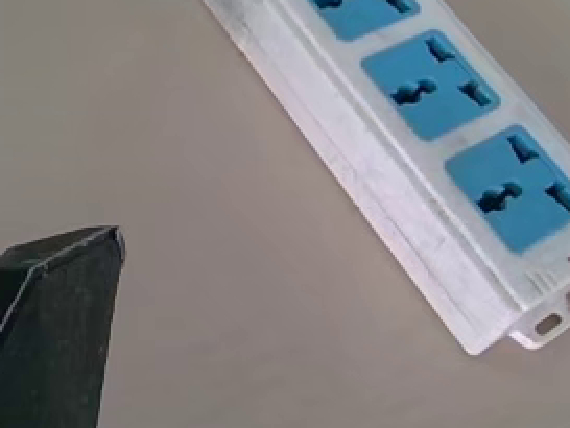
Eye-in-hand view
In this picture, how far from the camera is point (307, 236)?
Answer:
26.6cm
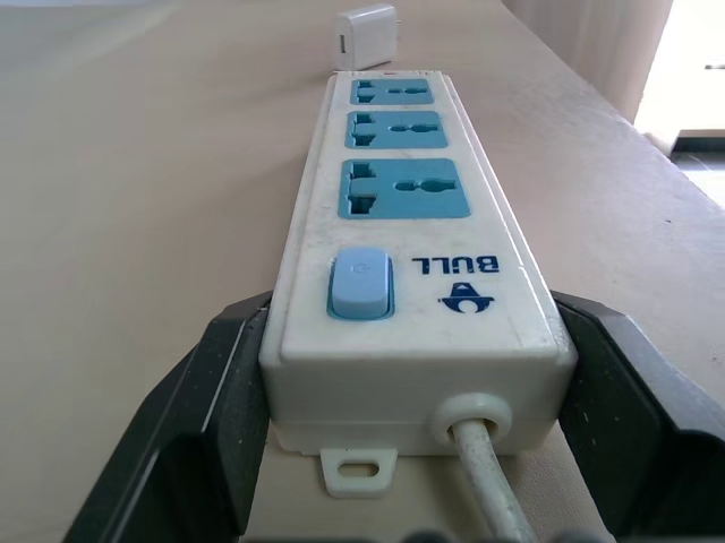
In this picture, how far from the camera is point (701, 308)?
Answer:
12.8cm
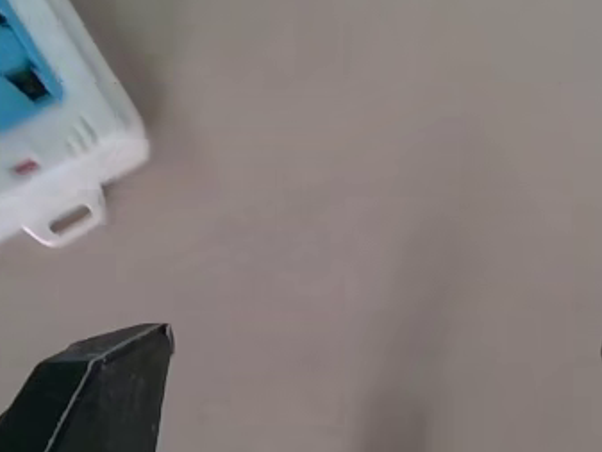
In this picture, how far from the camera is point (27, 145)?
Answer:
16.9cm
